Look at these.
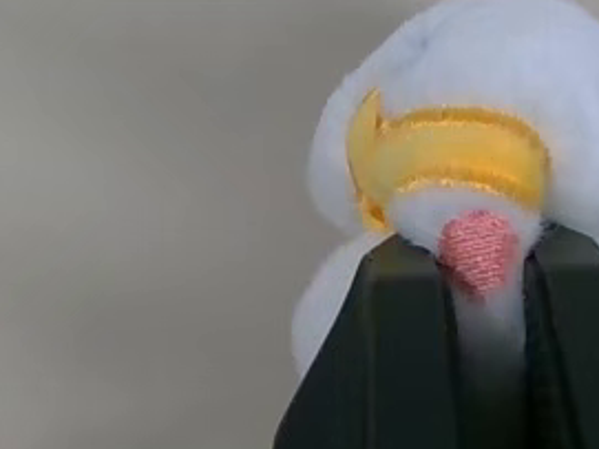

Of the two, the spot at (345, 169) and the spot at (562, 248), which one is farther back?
I'd go with the spot at (345, 169).
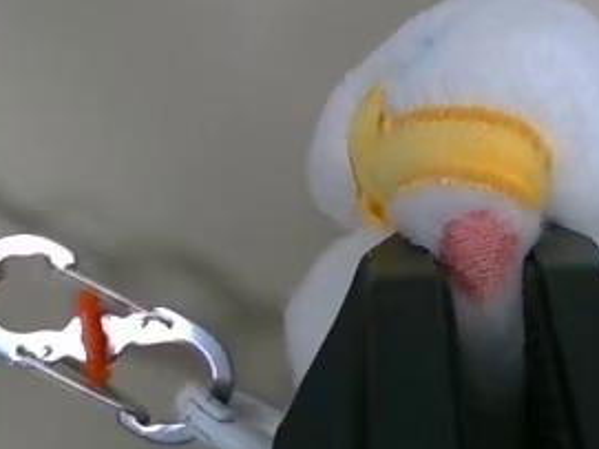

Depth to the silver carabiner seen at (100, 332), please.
Maybe 5.0 in.
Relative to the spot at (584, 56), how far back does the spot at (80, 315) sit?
The spot at (80, 315) is farther by 1.7 in.
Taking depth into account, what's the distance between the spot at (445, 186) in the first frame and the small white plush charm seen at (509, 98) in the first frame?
Roughly 0.5 in.
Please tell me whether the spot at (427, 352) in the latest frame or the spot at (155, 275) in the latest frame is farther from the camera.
I think the spot at (155, 275) in the latest frame.
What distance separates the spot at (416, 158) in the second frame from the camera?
I'd estimate 3.3 in.
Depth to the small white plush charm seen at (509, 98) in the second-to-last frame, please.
Approximately 3.4 in.
